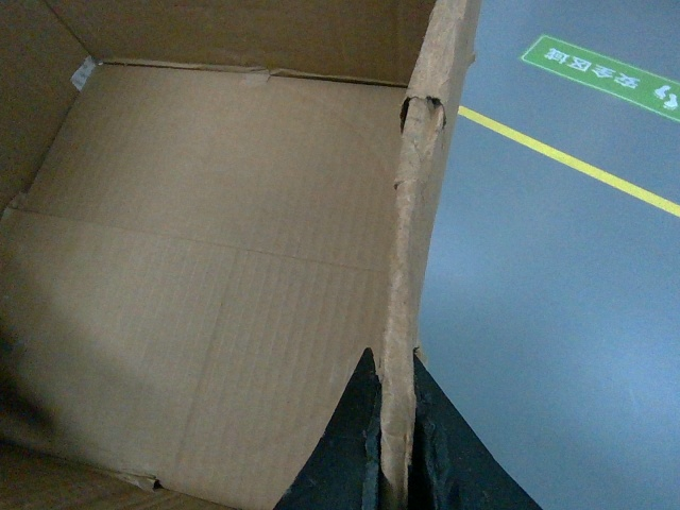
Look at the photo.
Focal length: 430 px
Question: I'm wondering how far the spot at pixel 44,217 is from the spot at pixel 289,40.
[A] 32 centimeters
[B] 21 centimeters
Answer: B

Question: I'm wondering how far the carton near 214,267 is from the spot at pixel 402,302.
[A] 22 centimeters
[B] 13 centimeters
[C] 5 centimeters
[D] 8 centimeters
Answer: A

Question: I'm wondering how far the spot at pixel 69,364 is from the spot at pixel 9,96.
[A] 40 centimeters
[B] 20 centimeters
[C] 5 centimeters
[D] 10 centimeters
Answer: B

Question: I'm wondering how far the spot at pixel 48,327 is from the spot at pixel 118,142.
[A] 22 centimeters
[B] 14 centimeters
Answer: B

Question: Is the carton near 214,267 at less than 20 centimeters from the camera?
[A] Yes
[B] No
Answer: B

Question: Is it the spot at pixel 402,302 or the spot at pixel 69,364 that's closer to the camera?
[A] the spot at pixel 69,364
[B] the spot at pixel 402,302
Answer: B

Question: Which one is deeper in the image, the spot at pixel 118,142 or the spot at pixel 48,327?
[A] the spot at pixel 118,142
[B] the spot at pixel 48,327
Answer: A

Question: Looking at this photo, what's the depth of the spot at pixel 44,217?
[A] 30 centimeters
[B] 47 centimeters
Answer: A

